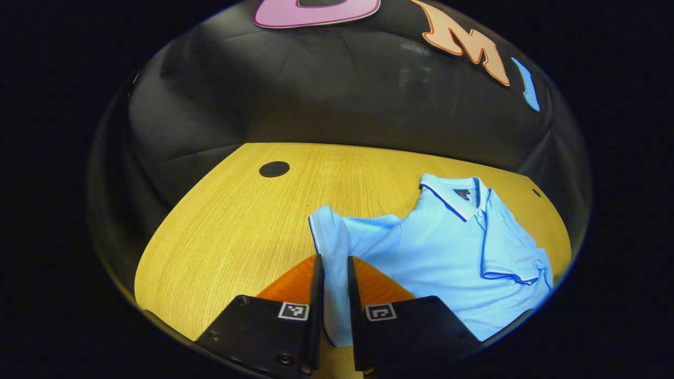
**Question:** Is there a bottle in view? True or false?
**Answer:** false

**Question:** Checking: how far is the yellow wood-grain table near (x=236, y=210) from my camera right now? Round it.
**Answer:** That's 7 inches.

